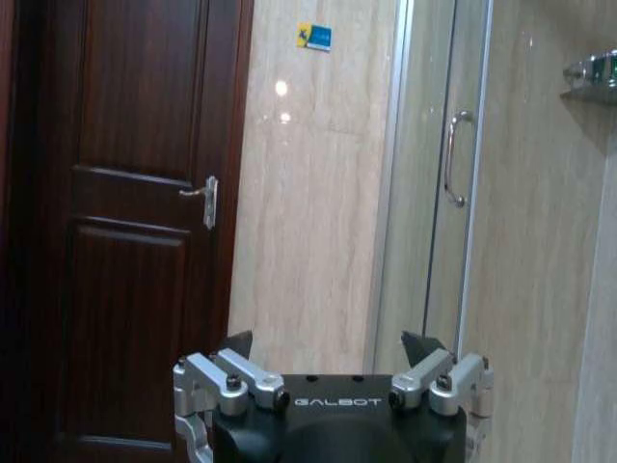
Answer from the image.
spatial distance the surface at column 566, row 363 to the surface at column 438, row 295 (cm):
98
depth reading for the surface at column 566, row 363 (cm):
132
the surface at column 15, row 250 depth value (cm):
111
viewer distance to the surface at column 300, row 119 (cm):
118
nearer the camera, the surface at column 366, row 130 or the surface at column 438, row 295:
surface at column 438, row 295
distance from camera to the surface at column 584, row 224 (cm):
131
